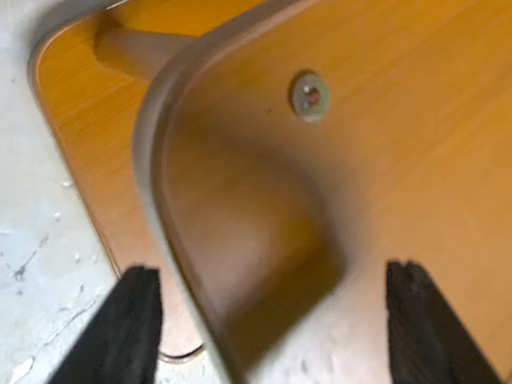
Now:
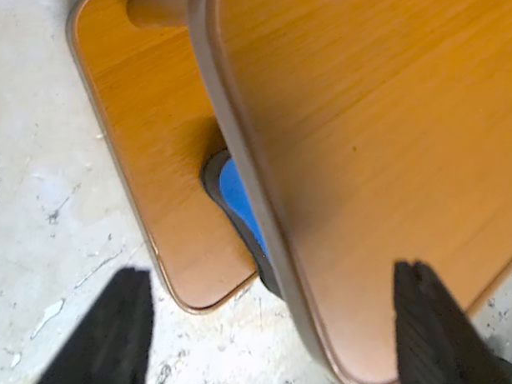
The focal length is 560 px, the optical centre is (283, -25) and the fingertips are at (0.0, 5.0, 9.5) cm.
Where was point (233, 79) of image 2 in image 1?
[185, 243]
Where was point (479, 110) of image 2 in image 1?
[476, 219]
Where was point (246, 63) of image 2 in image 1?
[202, 219]
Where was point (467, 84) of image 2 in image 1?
[463, 192]
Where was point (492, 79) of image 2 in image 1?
[491, 180]
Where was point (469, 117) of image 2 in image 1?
[466, 228]
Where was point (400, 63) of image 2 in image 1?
[387, 183]
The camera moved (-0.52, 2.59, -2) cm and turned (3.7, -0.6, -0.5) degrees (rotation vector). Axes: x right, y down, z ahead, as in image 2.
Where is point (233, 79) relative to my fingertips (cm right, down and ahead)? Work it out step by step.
Match in image 1: (185, 243)
Lens distortion: small
Corrected for the turn = (185, 243) rotated by (-3.7, 0.6, 0.5) degrees = (185, 287)
Disparity in y = 287 − 79 = 208 px
Pixels from centre = 287 − (-25) = 312 px
Depth = (focal length × move down − pixels from centre × move ahead) / disparity = (560 × 2.59 − 312 × (-2)) / 208 = (1450.4 − (-624)) / 208 = 2074.4 / 208 = 10.0 cm
Right of the camera = (x − centre x) × depth / focal length = (233 − 283) × 10.0 / 560 = -0.9 cm
Down from the camera = (y − centre y) × depth / focal length = (79 − (-25)) × 10.0 / 560 = 1.9 cm
From the fingertips = (right, down, depth) − fingertips = (-0.9, 1.9, 10.0) − (0.0, 5.0, 9.5) = (-0.9, -3.1, 0.5) cm
Is that point where the fingertips would close? no
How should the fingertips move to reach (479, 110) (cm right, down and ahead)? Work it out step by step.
Match in image 1: (476, 219)
Lens distortion: small
Corrected for the turn = (476, 219) rotated by (-3.7, 0.6, 0.5) degrees = (486, 266)
Disparity in y = 266 − 110 = 156 px
Pixels from centre = 266 − (-25) = 291 px
Depth = (focal length × move down − pixels from centre × move ahead) / disparity = (560 × 2.59 − 291 × (-2)) / 156 = (1450.4 − (-582)) / 156 = 2032.4 / 156 = 13.0 cm
Right of the camera = (x − centre x) × depth / focal length = (479 − 283) × 13.0 / 560 = 4.5 cm
Down from the camera = (y − centre y) × depth / focal length = (110 − (-25)) × 13.0 / 560 = 3.1 cm
From the fingertips = (right, down, depth) − fingertips = (4.5, 3.1, 13.0) − (0.0, 5.0, 9.5) = (4.5, -1.9, 3.5) cm
Is that point where the fingertips would close? no
